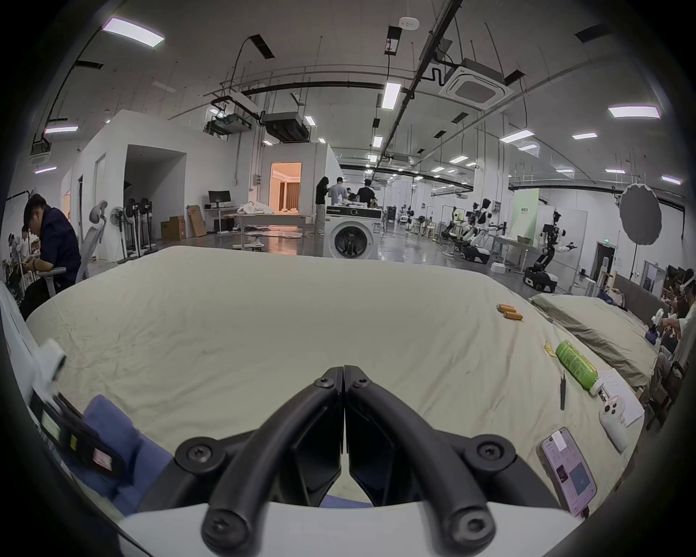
[request] Less than 400 centimetres between the lens and pixel x=384, y=169? Return a boolean.
[reply] False
[request] How far into the scene is pixel x=337, y=355, counting from the camera? [cm] Number only.
[reply] 36.4
[request] For the log: distance between pixel x=337, y=355 and pixel x=351, y=298? [cm] Number only.
[reply] 25.9
[request] Depth reading at pixel x=351, y=298? [cm] Number only.
[reply] 60.7
